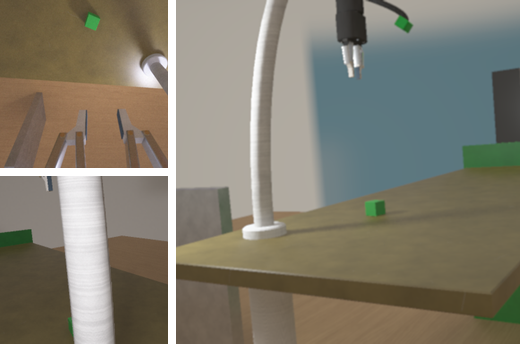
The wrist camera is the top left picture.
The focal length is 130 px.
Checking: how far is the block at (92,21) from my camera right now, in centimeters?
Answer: From where the picture was taken, the block at (92,21) is about 36.0 centimeters away.
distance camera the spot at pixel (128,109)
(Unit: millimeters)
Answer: Measured from the camera, the spot at pixel (128,109) is 1789 millimeters away.
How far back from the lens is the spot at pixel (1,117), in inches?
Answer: The spot at pixel (1,117) has a depth from the camera of 74.3 inches.
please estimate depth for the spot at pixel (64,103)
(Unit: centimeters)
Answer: The camera is separated from the spot at pixel (64,103) by 172.0 centimeters.
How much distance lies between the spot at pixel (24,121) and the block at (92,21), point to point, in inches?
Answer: distance from the spot at pixel (24,121) to the block at (92,21) is roughly 47.0 inches
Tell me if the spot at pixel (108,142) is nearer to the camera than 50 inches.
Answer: No.
